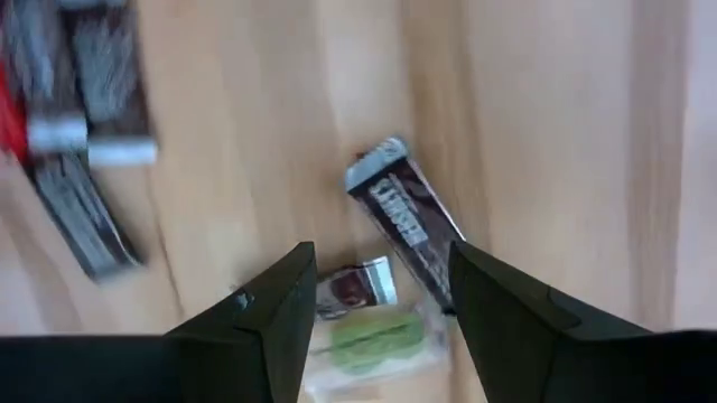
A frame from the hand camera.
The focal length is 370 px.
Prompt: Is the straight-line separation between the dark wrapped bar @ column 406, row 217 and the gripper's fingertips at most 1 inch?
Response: no

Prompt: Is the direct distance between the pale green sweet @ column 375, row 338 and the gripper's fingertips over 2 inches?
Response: yes

